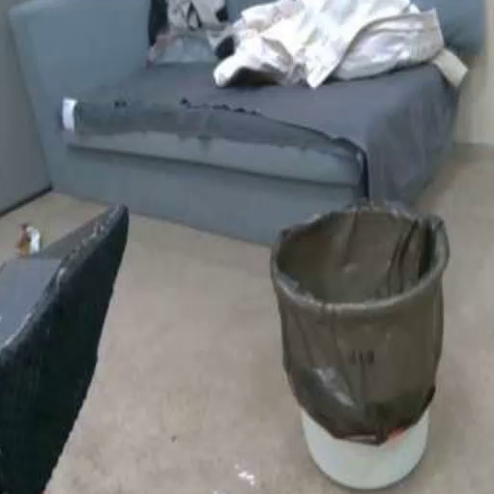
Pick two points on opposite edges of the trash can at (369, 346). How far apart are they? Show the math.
Real size ~ 21.4 cm
Endpoints: (283, 346), (441, 346)
Size in pixels = 441 - 283 = 158 px
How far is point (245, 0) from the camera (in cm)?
181.0
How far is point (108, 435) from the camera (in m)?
0.863
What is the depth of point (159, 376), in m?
0.969
